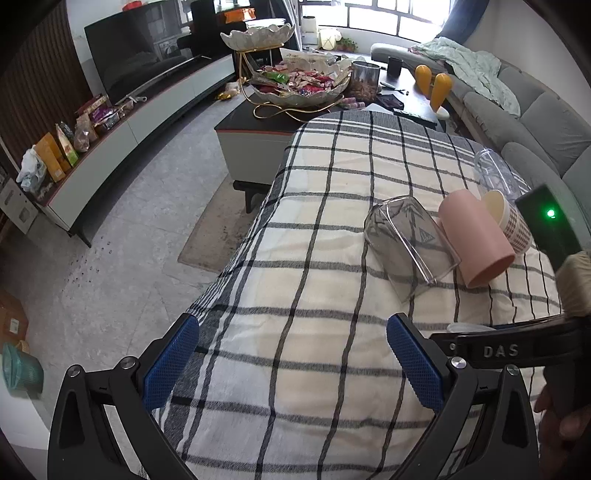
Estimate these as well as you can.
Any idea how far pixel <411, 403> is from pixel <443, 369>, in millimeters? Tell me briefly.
In the real scene, pixel <411, 403> and pixel <443, 369> are separated by 149 mm, point to point.
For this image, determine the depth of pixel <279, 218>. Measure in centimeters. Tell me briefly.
Relative to the camera, pixel <279, 218> sits at a depth of 26.8 cm.
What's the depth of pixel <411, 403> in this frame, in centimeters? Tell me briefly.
The distance between the lens and pixel <411, 403> is 15.5 cm.
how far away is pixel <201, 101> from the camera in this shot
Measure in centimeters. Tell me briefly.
The camera sees pixel <201, 101> at a depth of 160.5 cm.
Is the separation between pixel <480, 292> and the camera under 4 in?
no
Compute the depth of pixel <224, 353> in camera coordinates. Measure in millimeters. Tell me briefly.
In camera coordinates, pixel <224, 353> has a depth of 187 mm.
